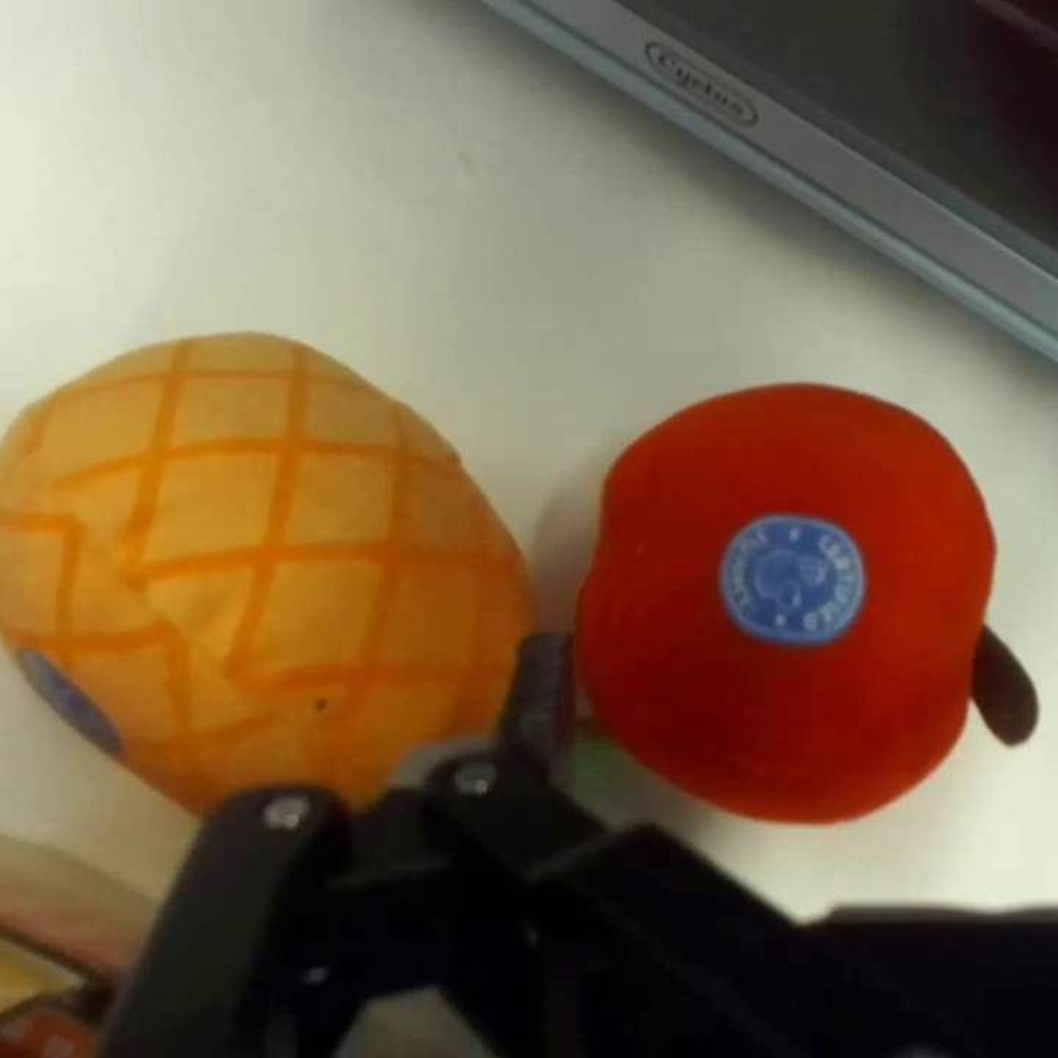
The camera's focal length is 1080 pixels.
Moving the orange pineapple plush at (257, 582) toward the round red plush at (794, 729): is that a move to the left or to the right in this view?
right
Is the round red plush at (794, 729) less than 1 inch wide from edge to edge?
no
